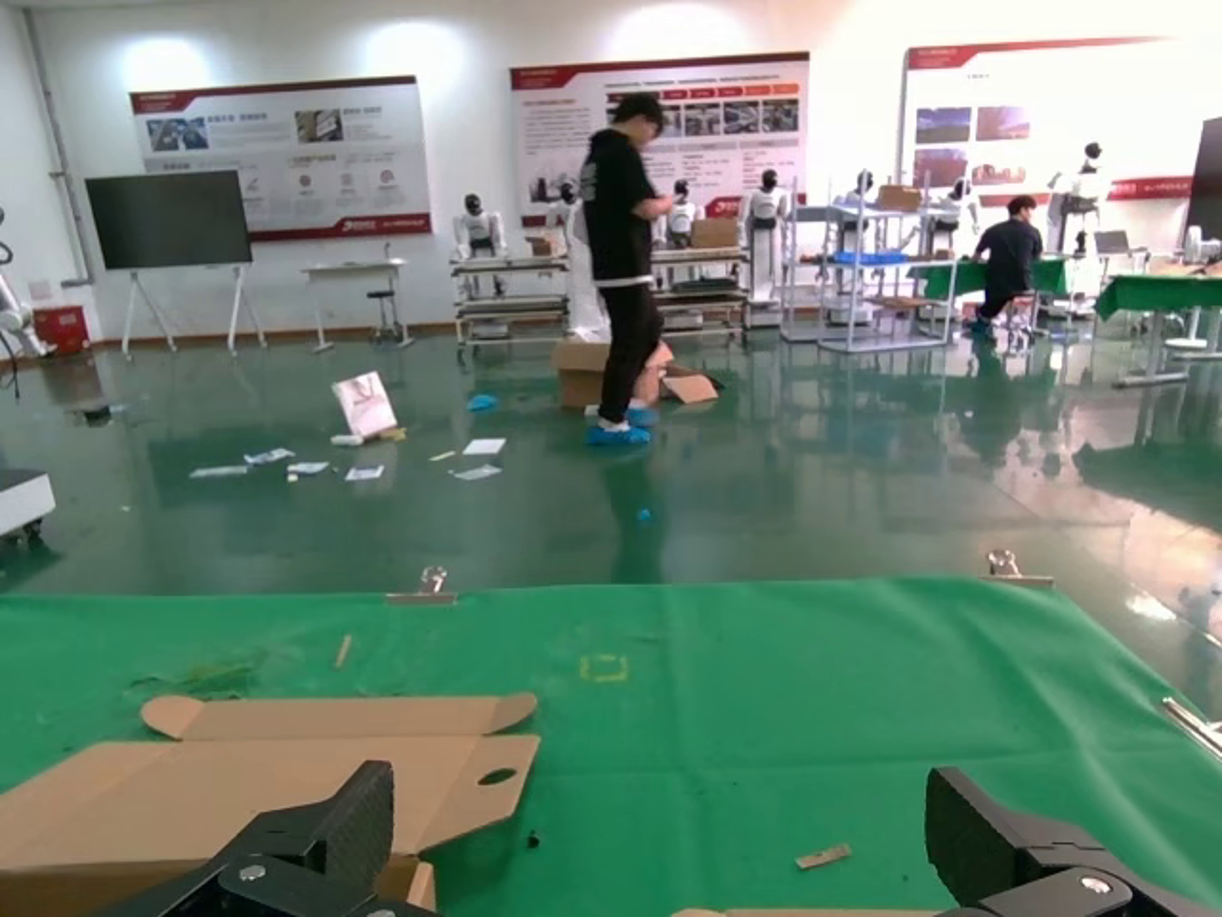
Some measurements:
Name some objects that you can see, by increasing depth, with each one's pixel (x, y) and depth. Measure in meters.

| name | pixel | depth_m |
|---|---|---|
| brown cardboard box | [113, 822] | 0.430 |
| white paper bag | [365, 405] | 3.988 |
| brown cardboard box | [579, 363] | 4.429 |
| white humanoid robot | [1077, 197] | 6.355 |
| brown cardboard box | [890, 197] | 6.394 |
| white humanoid robot | [963, 197] | 6.485 |
| red box | [63, 327] | 6.746 |
| black display screen | [167, 220] | 6.806 |
| brown cardboard box | [711, 232] | 6.830 |
| white humanoid robot | [762, 214] | 6.846 |
| white humanoid robot | [478, 234] | 7.047 |

